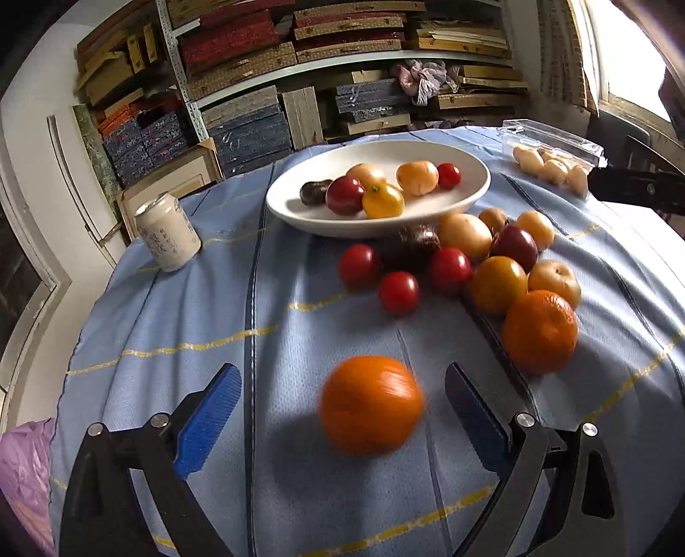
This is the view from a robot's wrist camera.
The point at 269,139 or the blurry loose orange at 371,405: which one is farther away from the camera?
The point at 269,139
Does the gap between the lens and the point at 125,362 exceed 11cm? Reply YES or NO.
YES
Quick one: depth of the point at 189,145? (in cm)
106.8cm
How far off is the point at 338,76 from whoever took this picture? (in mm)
1031mm
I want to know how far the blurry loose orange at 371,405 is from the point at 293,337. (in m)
0.091m
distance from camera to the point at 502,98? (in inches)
39.7in
